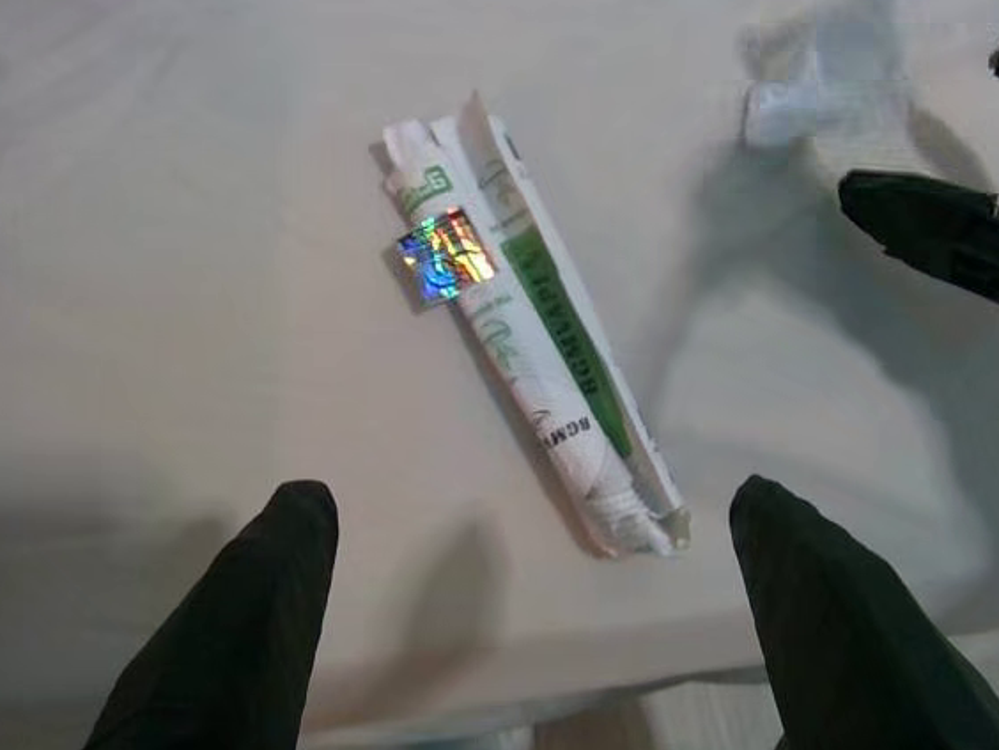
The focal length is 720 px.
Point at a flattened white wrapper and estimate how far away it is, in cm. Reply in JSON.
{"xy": [525, 321], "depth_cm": 19.4}
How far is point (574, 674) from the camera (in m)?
0.181
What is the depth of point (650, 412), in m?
0.195
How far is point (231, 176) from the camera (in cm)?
19.2
